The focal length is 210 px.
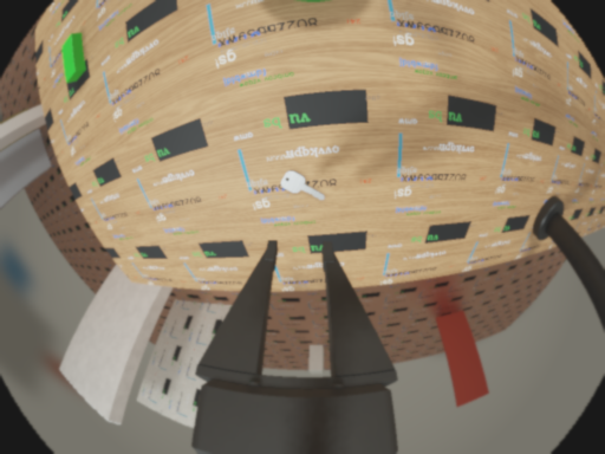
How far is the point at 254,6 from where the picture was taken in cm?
10.0

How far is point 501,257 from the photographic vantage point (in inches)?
10.06

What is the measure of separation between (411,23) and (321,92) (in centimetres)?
11.0

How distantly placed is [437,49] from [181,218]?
0.34 meters

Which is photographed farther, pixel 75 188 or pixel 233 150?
pixel 75 188

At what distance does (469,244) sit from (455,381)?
2.35 metres

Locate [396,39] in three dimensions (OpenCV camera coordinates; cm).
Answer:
(7.9, -15.7, 11.2)

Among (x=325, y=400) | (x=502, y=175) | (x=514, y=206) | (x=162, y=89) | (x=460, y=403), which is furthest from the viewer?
(x=460, y=403)

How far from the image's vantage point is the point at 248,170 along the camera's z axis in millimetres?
199

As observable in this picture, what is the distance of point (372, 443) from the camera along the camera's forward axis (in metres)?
0.04

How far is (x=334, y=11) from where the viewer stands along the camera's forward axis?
10.2 centimetres

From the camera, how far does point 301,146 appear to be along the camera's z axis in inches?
7.13

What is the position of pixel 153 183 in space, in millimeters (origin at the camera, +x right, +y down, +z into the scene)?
(-186, -54, 210)

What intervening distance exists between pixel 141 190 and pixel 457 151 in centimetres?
38.1

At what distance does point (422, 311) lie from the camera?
1.90m

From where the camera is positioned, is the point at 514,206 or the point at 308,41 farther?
the point at 514,206

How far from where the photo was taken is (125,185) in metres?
0.21

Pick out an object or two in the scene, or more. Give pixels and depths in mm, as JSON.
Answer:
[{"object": "key", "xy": [299, 185], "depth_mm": 202}]
